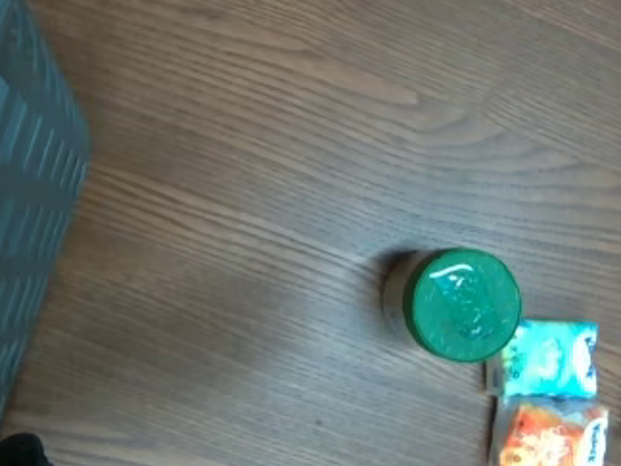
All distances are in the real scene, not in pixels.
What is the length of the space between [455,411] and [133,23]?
0.343 metres

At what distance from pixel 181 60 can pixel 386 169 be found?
0.157m

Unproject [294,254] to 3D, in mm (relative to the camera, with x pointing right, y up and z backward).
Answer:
(-10, -15, -425)

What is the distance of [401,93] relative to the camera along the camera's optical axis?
0.439 meters

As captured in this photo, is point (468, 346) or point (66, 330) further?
point (66, 330)

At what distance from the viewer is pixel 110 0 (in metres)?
0.426

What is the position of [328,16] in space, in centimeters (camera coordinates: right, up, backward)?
(1.3, 15.1, -43.8)

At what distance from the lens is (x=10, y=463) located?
8.5 centimetres

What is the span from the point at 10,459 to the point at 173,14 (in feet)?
1.279

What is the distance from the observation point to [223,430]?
1.361ft

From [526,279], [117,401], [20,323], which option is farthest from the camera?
[526,279]

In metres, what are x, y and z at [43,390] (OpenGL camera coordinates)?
(-0.170, -0.101, -0.408)

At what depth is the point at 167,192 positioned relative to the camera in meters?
0.421

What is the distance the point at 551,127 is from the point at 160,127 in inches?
10.89

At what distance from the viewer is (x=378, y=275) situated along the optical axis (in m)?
0.429

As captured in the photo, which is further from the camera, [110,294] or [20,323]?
[110,294]

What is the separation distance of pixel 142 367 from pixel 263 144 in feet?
0.549

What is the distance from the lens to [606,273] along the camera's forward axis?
443mm

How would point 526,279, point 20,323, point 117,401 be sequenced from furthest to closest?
point 526,279, point 117,401, point 20,323

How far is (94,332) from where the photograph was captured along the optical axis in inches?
16.22

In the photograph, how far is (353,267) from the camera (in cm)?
42.8

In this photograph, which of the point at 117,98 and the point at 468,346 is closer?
the point at 468,346

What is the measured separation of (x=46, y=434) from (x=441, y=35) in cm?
37.9
